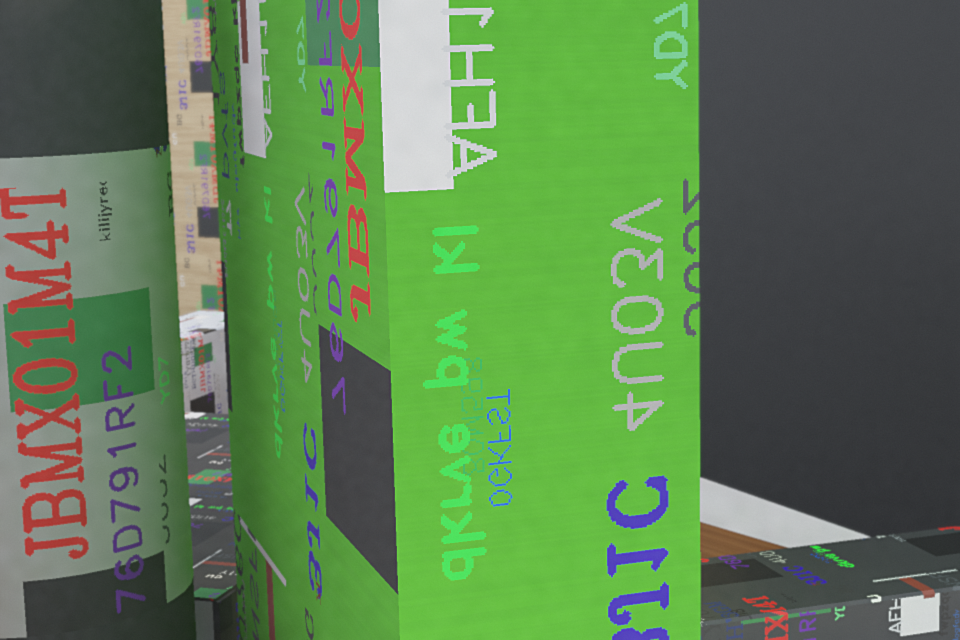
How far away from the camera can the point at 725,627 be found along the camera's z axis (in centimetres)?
39.3

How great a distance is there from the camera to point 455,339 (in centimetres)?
29.2

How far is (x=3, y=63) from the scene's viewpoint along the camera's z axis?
37.2cm

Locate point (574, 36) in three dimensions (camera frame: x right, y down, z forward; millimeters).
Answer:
(16, -48, 290)

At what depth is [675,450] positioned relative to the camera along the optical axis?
0.31 metres

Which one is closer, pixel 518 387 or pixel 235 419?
pixel 518 387

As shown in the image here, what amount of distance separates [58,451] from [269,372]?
0.05 meters

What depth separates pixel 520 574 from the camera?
30.2 centimetres

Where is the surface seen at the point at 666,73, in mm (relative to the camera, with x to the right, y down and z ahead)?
(33, -43, 297)

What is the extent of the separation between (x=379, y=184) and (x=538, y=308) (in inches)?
1.39

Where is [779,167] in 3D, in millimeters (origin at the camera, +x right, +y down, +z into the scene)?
(178, -91, 1009)

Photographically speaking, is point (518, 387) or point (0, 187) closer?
point (518, 387)

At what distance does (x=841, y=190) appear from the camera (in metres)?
0.96

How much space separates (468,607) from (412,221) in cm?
6.9

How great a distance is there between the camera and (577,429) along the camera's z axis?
0.989ft

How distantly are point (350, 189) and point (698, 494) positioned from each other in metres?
0.08

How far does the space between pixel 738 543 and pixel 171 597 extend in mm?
237

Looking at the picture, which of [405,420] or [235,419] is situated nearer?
[405,420]

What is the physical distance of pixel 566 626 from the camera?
0.31 m

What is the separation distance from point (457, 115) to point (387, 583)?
84mm

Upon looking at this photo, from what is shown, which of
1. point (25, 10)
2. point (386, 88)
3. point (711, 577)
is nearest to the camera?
point (386, 88)

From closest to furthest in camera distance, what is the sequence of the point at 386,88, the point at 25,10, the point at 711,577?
1. the point at 386,88
2. the point at 25,10
3. the point at 711,577

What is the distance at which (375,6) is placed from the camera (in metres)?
0.28
